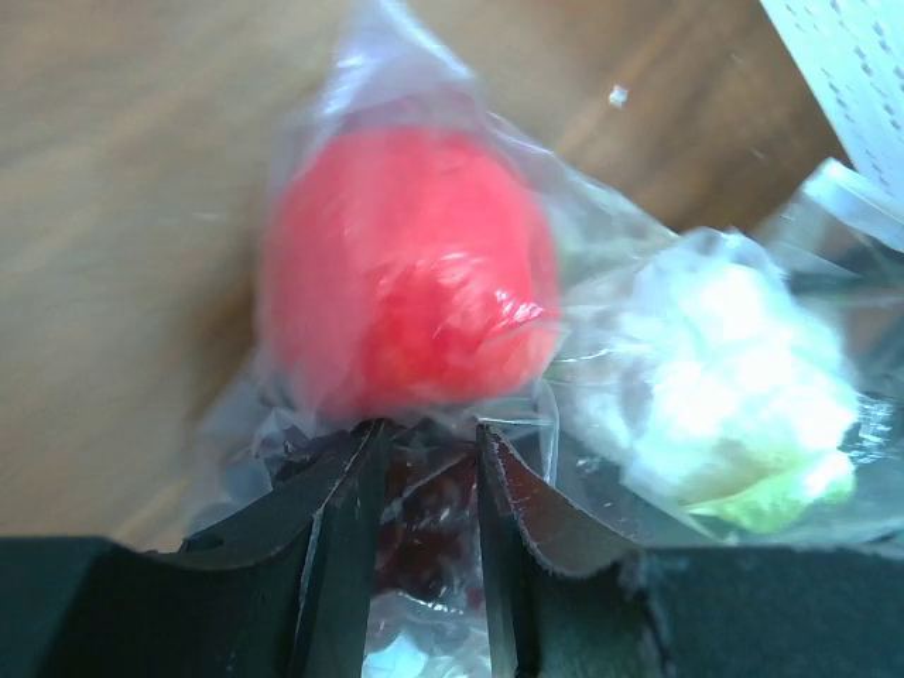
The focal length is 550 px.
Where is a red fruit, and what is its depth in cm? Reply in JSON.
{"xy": [410, 281], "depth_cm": 12.3}
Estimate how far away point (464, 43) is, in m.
0.21
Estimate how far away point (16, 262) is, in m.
0.17
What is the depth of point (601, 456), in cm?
17.8
